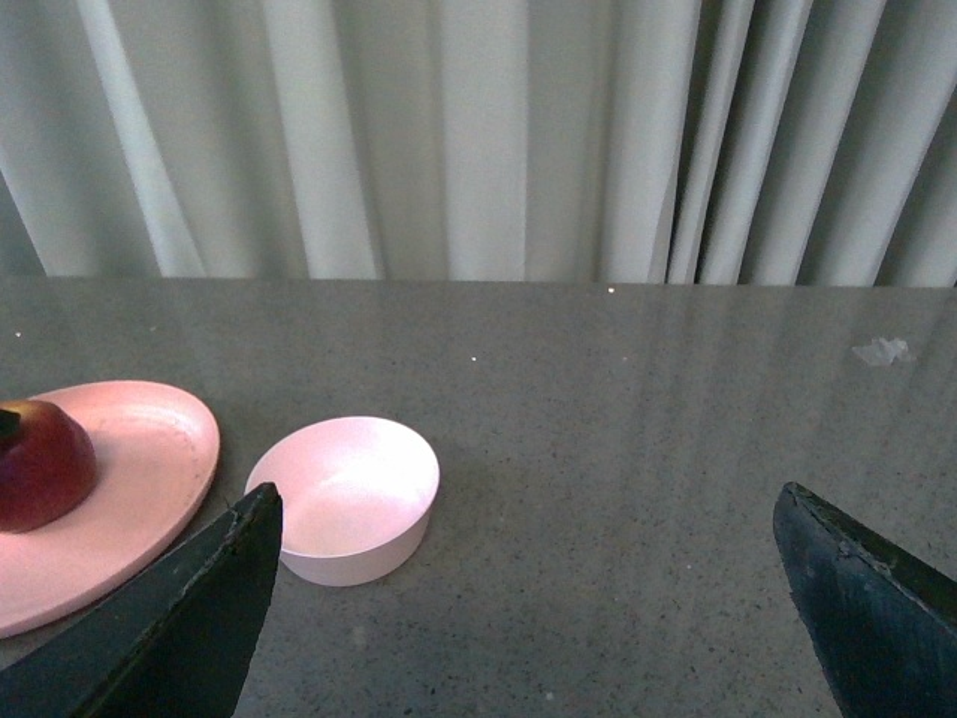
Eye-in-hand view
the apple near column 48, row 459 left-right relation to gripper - Left.
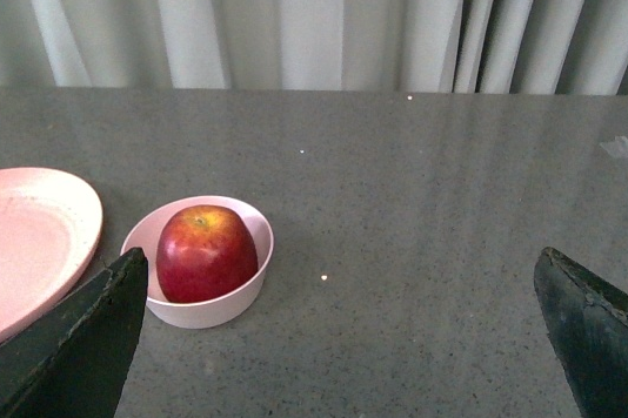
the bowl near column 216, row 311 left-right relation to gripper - Left.
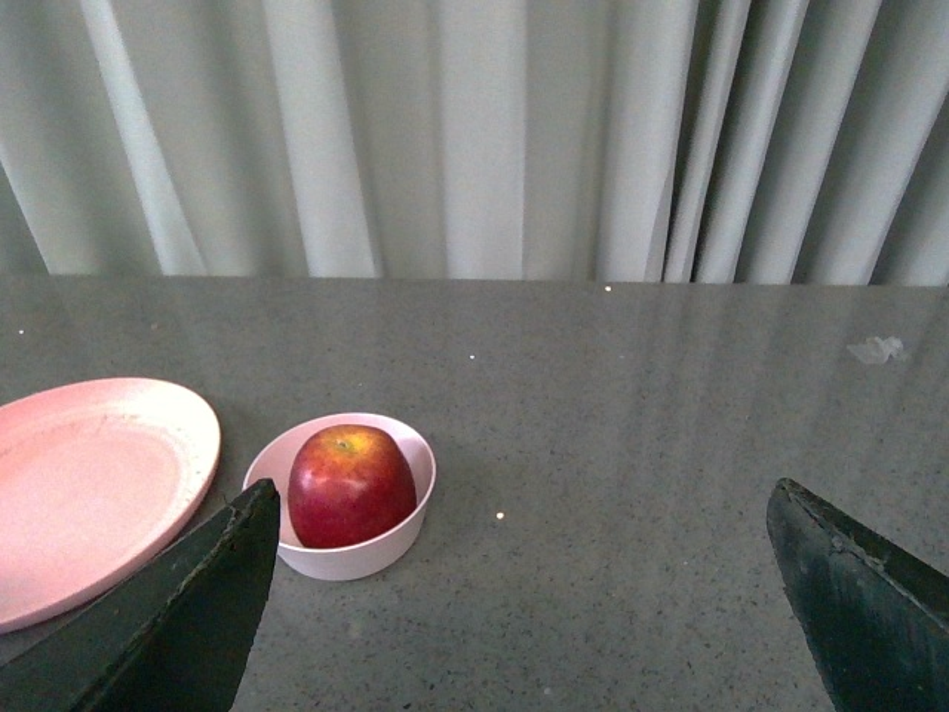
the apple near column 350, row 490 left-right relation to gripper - Left.
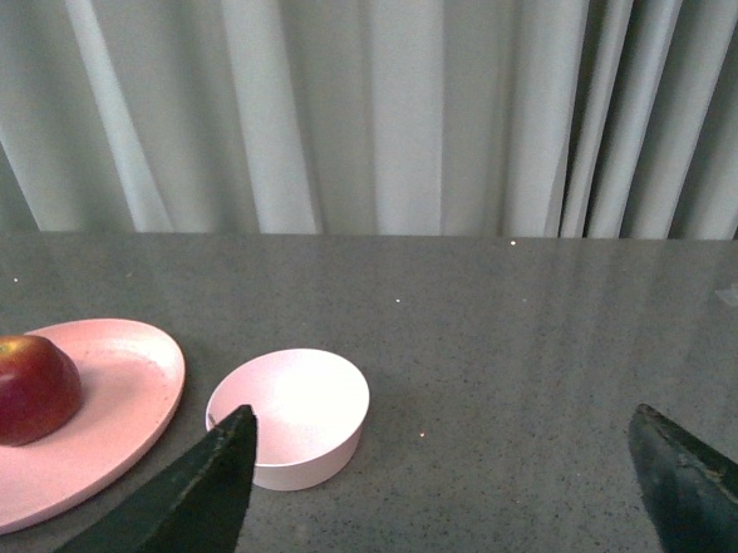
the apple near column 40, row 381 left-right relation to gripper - Left.
